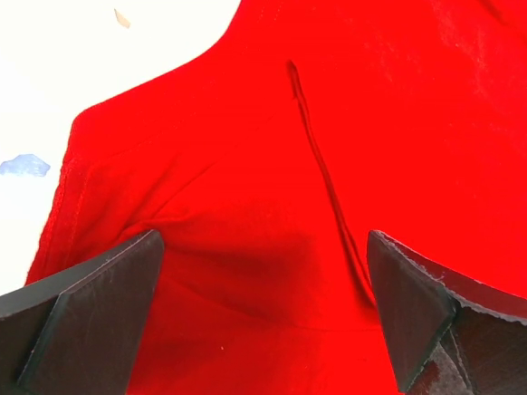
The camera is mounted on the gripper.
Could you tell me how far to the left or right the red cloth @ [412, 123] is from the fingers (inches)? right: 3.5
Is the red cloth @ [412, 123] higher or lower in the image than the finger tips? higher
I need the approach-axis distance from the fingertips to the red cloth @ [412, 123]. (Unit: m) 0.088
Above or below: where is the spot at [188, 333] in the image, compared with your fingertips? below
